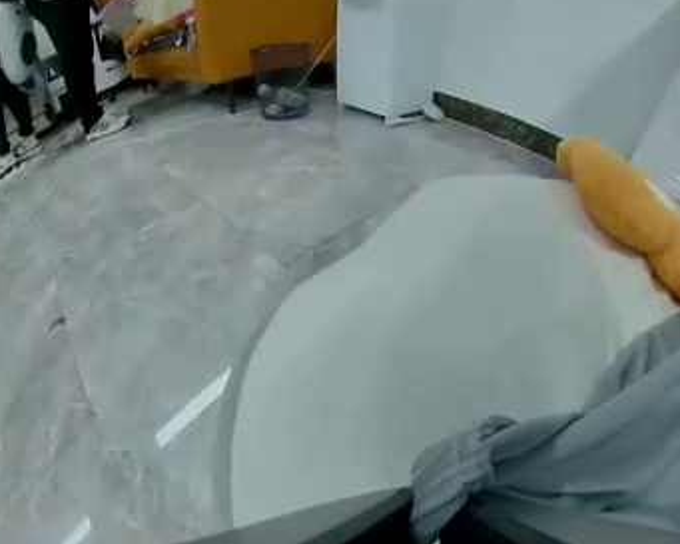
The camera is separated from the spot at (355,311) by 0.19m.
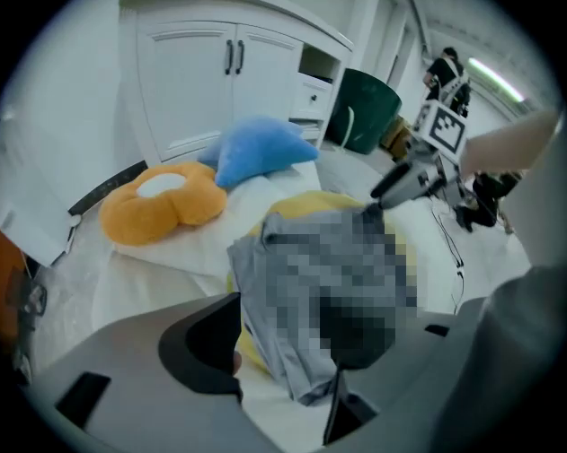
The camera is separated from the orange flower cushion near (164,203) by 0.19m.
